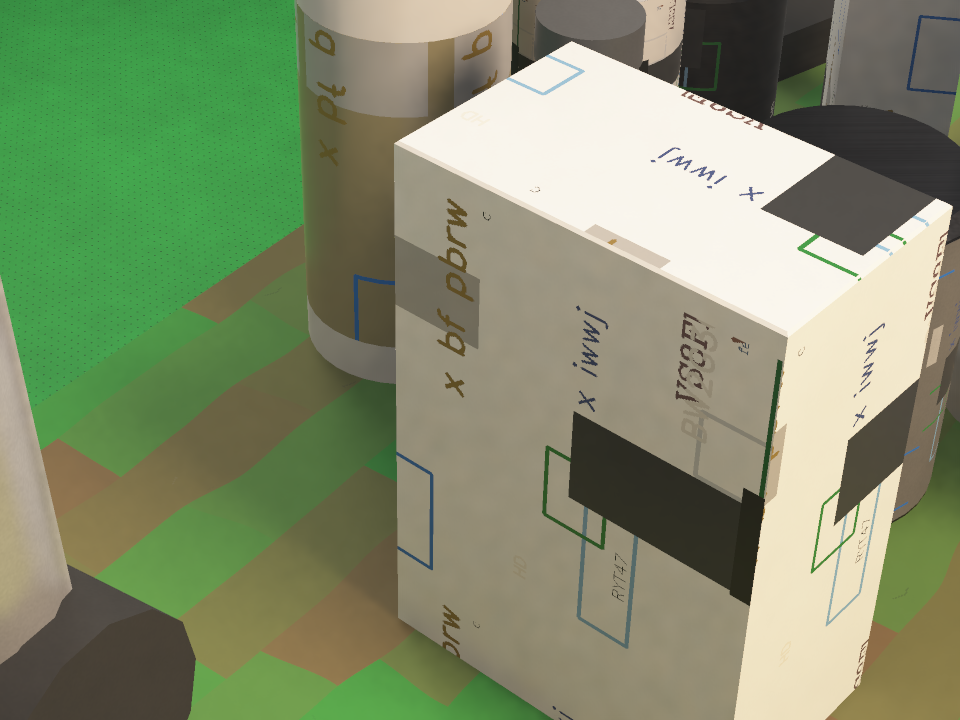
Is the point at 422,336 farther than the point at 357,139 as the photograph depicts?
No

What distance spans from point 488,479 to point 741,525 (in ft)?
0.27

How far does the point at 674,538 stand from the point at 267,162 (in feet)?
5.22

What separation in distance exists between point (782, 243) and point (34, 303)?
4.812 ft

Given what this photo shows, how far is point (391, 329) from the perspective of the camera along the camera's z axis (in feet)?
2.12

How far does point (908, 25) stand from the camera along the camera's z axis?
0.67m

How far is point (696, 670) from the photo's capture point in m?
0.49

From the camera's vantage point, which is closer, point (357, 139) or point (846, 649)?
point (846, 649)

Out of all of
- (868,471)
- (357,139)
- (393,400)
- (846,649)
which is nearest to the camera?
(868,471)

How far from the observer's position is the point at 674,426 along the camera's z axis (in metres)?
0.46

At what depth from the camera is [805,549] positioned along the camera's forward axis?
0.48 m

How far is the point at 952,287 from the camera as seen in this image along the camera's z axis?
55.7cm

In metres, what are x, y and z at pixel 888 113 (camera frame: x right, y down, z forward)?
(0.118, -0.071, 0.587)

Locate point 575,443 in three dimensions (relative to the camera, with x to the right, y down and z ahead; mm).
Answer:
(23, 20, 485)

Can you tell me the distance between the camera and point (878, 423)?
48.3 centimetres

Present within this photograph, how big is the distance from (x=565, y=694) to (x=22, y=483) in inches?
8.07

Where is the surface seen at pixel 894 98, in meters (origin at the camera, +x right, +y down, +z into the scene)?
(0.140, -0.088, 0.683)

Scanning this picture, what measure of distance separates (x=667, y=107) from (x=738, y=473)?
0.10 meters

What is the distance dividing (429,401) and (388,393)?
141 millimetres

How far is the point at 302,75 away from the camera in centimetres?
61.2

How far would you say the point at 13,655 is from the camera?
393 mm

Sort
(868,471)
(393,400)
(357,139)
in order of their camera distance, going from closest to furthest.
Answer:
(868,471) < (357,139) < (393,400)

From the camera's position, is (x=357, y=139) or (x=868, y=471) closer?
(x=868, y=471)
